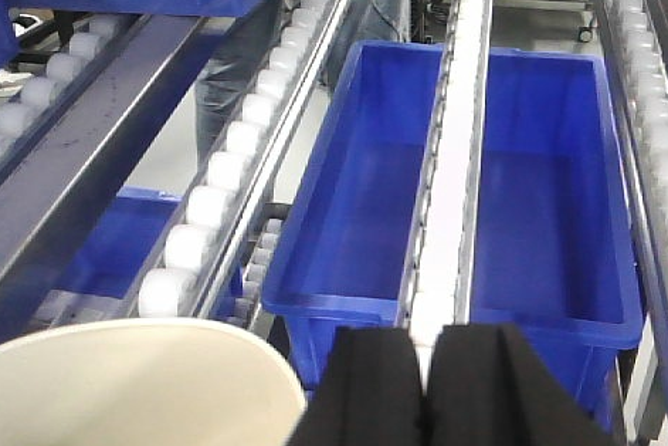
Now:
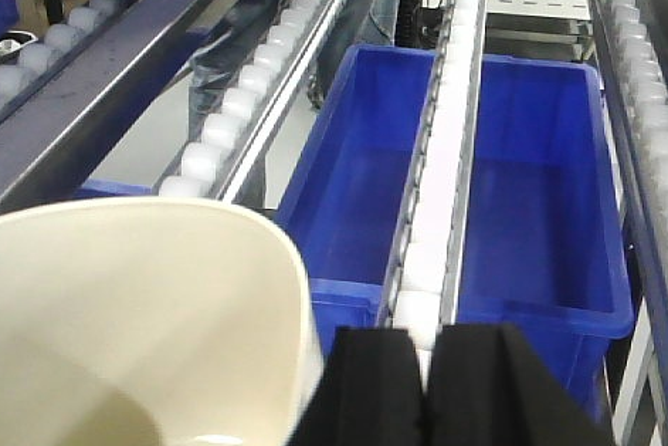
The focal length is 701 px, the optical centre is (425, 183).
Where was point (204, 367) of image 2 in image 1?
out of view
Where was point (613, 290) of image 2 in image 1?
[623, 299]
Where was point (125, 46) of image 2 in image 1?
[126, 82]
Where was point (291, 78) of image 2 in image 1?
[298, 97]
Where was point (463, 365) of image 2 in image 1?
on the gripper
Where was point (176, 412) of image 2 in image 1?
out of view
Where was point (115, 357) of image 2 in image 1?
out of view
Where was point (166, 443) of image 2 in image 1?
out of view
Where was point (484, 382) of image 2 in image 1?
on the gripper
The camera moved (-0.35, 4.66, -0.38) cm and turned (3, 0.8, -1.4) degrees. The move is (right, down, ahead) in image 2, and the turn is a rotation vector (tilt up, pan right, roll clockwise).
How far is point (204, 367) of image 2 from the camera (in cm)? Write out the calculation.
In image 1: out of view, so can't triangulate
Depth by eye: about 26.6 cm
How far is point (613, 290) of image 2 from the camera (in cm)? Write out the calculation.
In image 1: (623, 299)
Lens distortion: small
Without the rotation = (623, 299) rotated by (-3, -0.8, 1.4) degrees = (611, 341)
Shift in y = 341 - 290 = 51 px
Pixels from centre = 341 - 183 = 158 px
Depth = (focal length * move down - pixels from centre * move ahead) / shift = (701 * 4.66 - 158 * (-0.38)) / 51 = (3266.66 - (-60.04)) / 51 = 3326.7 / 51 = 65.2 cm
